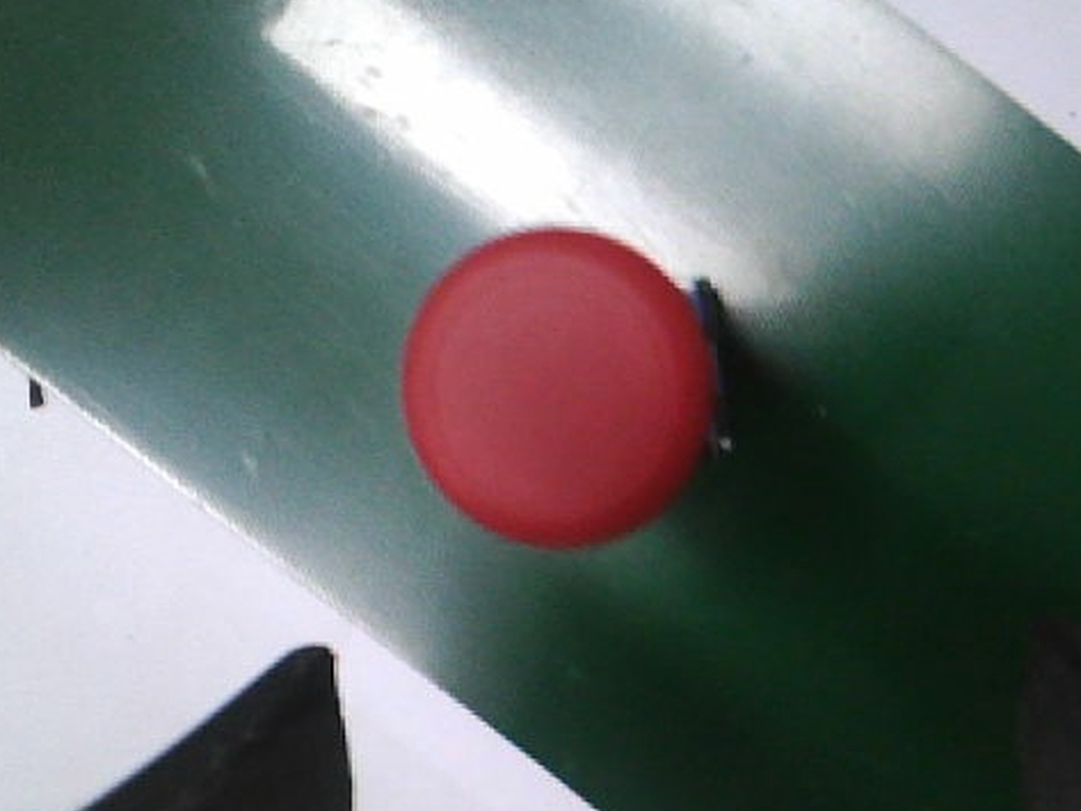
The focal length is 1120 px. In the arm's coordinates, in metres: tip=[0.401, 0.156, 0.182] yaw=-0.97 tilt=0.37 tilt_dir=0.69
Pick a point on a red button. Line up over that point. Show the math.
Red button: pixel (556, 371)
Where the gripper would land: (715, 595)
Error right in the image: about -0.011 m
Error up in the image: about 0.035 m
Image right, in the arm's axes = (cos(yaw), sin(yaw)) = (cos(-0.97), sin(-0.97)) = (0.565, -0.825)
Image up, in the arm's axes = (-sin(yaw), cos(yaw)) = (0.825, 0.565)
Move = error right * image right + error up * image up = -0.011 * (0.565, -0.825) + 0.035 * (0.825, 0.565) = (0.023, 0.029) m
Target = tip + move = (0.401, 0.156) + (0.023, 0.029) = (0.424, 0.185) m
Length of the move = sqrt(0.023^2 + 0.029^2) = 0.037 m
Already lined up (within 0.02 m)? 0.037 >= 0.02, so no
